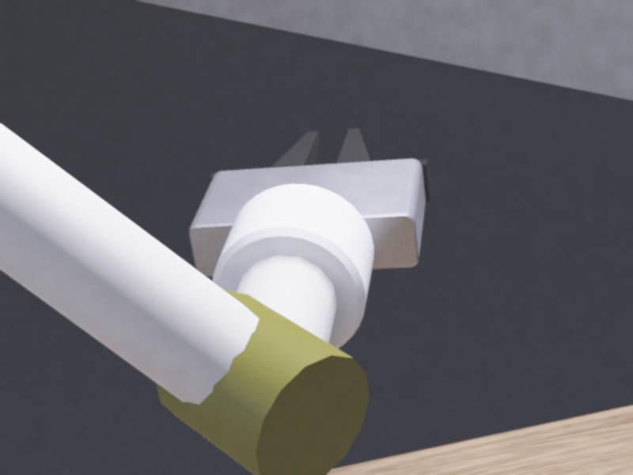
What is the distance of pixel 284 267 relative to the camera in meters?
0.543

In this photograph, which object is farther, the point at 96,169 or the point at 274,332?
the point at 96,169

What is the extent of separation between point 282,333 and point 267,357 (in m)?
0.015

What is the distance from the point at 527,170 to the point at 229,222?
8.306 ft

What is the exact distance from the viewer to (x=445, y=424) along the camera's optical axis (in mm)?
2046

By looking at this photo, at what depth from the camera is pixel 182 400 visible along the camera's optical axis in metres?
0.492

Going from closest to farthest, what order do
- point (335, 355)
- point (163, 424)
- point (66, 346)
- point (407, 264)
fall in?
point (335, 355), point (407, 264), point (163, 424), point (66, 346)

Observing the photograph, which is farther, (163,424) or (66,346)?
(66,346)

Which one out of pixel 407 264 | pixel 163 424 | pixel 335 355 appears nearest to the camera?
pixel 335 355

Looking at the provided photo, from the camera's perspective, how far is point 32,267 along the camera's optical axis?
0.468 meters

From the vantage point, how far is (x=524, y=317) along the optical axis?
2392 millimetres

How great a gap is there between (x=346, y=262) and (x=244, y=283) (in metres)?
0.045

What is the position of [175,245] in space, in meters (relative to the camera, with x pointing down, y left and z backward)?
(0.015, 0.291, -2.580)

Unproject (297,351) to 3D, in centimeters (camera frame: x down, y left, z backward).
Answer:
(4.3, 0.7, -47.3)

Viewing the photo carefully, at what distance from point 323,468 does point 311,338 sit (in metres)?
0.053

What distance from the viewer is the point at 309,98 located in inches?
135.79

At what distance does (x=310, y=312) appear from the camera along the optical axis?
52.1 cm

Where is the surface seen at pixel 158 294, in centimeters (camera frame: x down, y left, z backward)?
(2.1, 6.0, -47.2)

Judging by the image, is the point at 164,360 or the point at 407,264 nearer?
the point at 164,360

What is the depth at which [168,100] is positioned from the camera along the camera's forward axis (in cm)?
336.1

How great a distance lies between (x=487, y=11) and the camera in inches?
145.85

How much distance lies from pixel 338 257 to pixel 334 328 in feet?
0.121

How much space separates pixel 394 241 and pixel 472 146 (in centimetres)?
263.1
